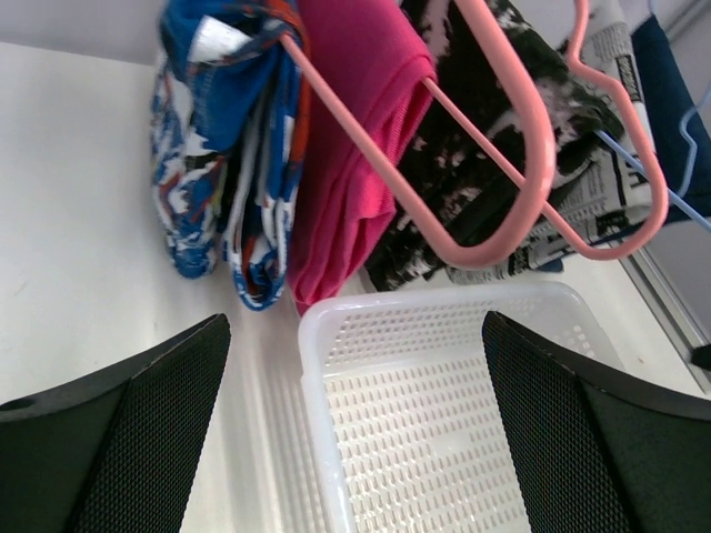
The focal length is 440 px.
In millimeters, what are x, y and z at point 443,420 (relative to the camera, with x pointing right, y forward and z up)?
(91, 468, -163)

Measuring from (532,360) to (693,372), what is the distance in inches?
29.44

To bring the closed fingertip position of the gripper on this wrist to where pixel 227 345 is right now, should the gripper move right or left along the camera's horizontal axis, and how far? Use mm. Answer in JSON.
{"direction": "left", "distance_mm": 43}

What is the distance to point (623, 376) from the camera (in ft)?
0.300

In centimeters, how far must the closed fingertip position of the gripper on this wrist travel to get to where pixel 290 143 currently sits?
12.0

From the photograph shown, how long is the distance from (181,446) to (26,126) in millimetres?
512

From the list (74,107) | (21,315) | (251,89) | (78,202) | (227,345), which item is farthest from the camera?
(74,107)

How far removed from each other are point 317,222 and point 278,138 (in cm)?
8.2

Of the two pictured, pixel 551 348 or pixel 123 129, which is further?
pixel 123 129

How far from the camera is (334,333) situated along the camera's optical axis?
1.283 feet

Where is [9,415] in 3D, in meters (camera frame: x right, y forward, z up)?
(-0.052, 0.064, -0.022)

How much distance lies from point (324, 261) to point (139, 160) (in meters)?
0.310

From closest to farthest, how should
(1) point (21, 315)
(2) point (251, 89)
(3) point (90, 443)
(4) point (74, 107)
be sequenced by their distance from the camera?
(3) point (90, 443), (2) point (251, 89), (1) point (21, 315), (4) point (74, 107)

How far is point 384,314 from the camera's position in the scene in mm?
397

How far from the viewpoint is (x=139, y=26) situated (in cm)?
53.9

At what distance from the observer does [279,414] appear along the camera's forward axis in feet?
1.330

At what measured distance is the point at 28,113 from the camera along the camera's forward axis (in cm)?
46.9

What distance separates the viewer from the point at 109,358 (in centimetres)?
38.0

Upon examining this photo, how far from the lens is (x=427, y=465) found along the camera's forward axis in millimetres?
435

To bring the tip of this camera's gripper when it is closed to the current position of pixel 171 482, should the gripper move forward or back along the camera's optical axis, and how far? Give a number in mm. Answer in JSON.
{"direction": "back", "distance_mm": 46}

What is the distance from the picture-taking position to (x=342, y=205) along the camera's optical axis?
273mm

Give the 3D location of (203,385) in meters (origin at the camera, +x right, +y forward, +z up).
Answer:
(-0.045, 0.125, -0.033)

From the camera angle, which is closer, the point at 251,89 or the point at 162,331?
the point at 251,89

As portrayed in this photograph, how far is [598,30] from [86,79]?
1.909 feet

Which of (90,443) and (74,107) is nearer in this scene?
(90,443)

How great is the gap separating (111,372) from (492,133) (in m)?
0.321

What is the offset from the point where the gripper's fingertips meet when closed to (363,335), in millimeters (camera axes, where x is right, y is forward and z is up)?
(6, 263, -45)
